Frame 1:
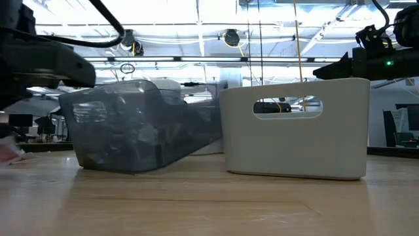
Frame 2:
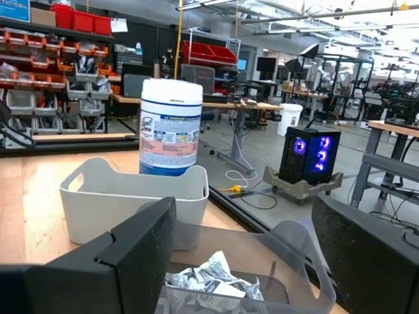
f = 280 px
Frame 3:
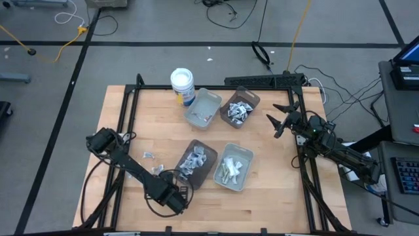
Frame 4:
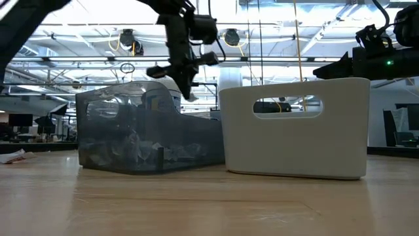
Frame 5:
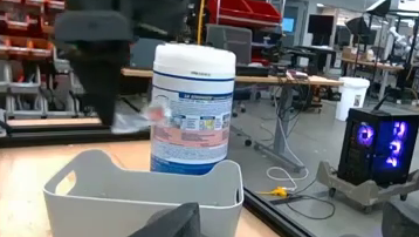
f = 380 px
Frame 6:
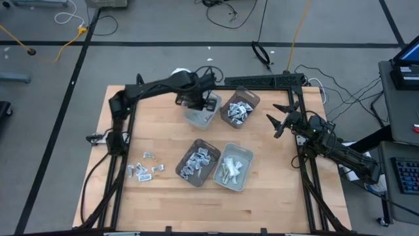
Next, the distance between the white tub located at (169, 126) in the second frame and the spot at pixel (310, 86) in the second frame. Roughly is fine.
~5.0 metres

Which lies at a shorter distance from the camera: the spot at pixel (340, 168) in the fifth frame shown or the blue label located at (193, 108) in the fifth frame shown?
The blue label located at (193, 108) in the fifth frame shown

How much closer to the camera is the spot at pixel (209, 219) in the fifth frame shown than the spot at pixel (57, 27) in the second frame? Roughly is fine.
1.7 metres

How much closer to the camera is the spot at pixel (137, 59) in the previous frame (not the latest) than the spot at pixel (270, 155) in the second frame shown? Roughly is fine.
1.6 metres

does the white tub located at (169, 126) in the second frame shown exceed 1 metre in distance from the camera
No

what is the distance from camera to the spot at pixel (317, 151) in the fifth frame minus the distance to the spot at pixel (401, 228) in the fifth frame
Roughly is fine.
~3.7 metres

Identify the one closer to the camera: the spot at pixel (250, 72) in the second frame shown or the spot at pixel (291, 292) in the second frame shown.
The spot at pixel (291, 292) in the second frame shown

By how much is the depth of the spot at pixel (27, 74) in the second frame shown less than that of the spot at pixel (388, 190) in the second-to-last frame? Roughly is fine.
0.6 metres

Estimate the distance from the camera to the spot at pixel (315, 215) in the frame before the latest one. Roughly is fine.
~2.5 metres

